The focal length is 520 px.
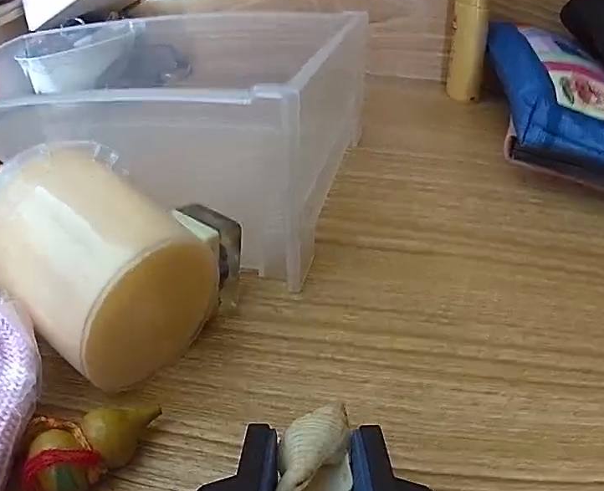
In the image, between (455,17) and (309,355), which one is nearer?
(309,355)

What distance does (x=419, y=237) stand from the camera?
0.23m

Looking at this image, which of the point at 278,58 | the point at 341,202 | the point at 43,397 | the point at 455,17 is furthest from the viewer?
the point at 455,17

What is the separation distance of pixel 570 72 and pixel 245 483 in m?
0.27

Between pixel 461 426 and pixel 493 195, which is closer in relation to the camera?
pixel 461 426

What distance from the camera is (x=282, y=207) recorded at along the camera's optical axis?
17.9cm

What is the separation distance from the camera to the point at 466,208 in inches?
9.75

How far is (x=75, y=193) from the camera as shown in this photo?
0.14 meters

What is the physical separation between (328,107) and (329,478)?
0.485 feet

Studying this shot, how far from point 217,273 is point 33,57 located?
298mm

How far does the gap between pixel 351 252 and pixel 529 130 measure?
112 millimetres

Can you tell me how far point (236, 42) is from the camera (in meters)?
0.30

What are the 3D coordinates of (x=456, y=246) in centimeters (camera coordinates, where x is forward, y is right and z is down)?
(22.1, 6.8, -0.1)

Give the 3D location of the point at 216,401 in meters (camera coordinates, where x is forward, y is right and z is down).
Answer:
(0.152, -0.027, 0.047)

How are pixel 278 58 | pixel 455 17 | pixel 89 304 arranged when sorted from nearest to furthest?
1. pixel 89 304
2. pixel 278 58
3. pixel 455 17

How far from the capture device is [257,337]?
0.575ft

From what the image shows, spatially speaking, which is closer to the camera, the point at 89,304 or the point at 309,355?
the point at 89,304

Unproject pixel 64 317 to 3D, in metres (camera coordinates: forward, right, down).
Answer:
(0.126, -0.063, 0.018)

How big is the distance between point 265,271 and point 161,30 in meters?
0.20

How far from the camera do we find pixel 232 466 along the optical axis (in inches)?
5.22

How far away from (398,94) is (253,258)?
0.798 feet

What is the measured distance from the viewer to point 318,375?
0.529 ft

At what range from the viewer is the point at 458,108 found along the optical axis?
1.210 feet
